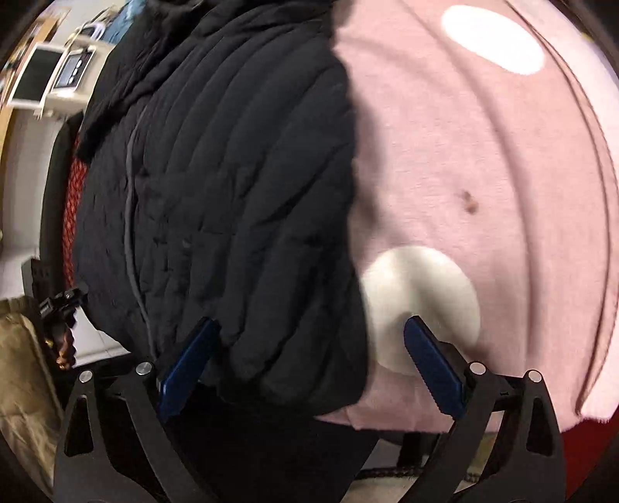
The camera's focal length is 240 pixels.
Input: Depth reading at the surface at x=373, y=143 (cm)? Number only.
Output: 10.5
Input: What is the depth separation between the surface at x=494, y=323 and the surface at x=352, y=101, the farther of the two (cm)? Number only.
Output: 2.1
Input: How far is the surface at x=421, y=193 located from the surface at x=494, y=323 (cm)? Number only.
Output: 7.3
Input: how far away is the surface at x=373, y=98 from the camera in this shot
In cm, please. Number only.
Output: 10.2
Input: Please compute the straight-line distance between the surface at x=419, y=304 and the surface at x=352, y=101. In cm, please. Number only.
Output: 10.8
